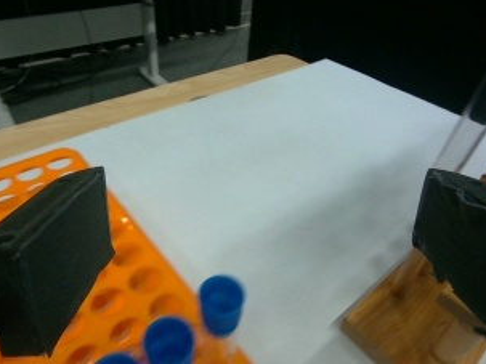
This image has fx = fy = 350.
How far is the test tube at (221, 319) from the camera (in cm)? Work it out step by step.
True span: about 1.2 cm
Endpoints: (202, 319), (239, 319)
Span in the image = 239 - 202 = 37 px
Depth = focal length * true span / span in the image = 350 * 1.2 / 37 = 11.4 cm
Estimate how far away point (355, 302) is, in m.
0.248
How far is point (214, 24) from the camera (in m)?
2.529
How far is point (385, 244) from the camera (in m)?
0.292
